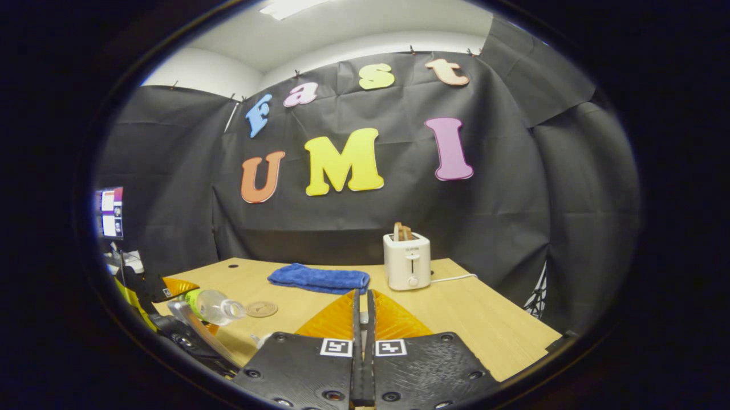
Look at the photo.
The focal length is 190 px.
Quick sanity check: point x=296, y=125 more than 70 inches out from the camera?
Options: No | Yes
No
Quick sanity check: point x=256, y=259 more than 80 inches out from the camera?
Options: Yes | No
No
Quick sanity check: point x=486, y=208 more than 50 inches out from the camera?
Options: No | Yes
No
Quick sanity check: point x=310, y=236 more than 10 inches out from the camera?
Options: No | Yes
Yes
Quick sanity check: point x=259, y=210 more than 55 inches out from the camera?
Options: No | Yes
No
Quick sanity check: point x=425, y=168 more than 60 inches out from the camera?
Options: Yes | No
No
